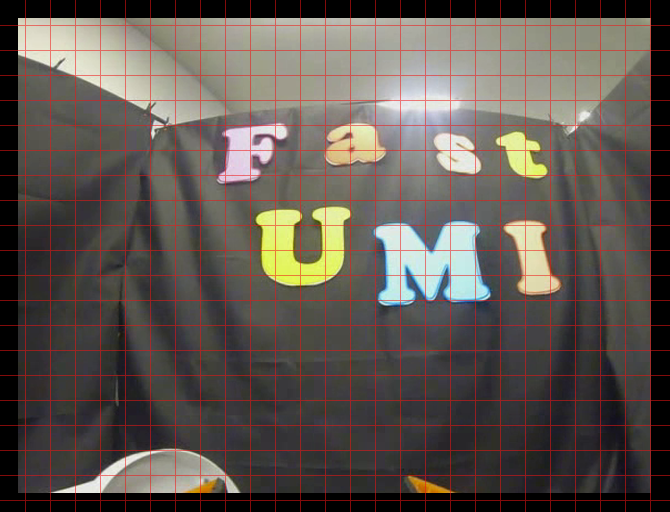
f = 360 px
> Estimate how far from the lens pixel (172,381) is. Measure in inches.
40.9 inches
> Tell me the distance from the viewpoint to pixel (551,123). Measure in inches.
56.6 inches
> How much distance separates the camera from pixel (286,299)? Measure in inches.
44.7 inches
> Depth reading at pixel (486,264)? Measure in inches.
44.4 inches
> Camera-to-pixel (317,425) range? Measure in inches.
37.2 inches
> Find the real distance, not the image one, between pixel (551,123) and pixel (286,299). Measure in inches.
61.2 inches
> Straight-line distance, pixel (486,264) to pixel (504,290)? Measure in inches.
4.4 inches
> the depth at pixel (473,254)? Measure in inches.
45.2 inches
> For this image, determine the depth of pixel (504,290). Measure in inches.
42.7 inches
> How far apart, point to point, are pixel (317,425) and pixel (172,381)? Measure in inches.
20.1 inches
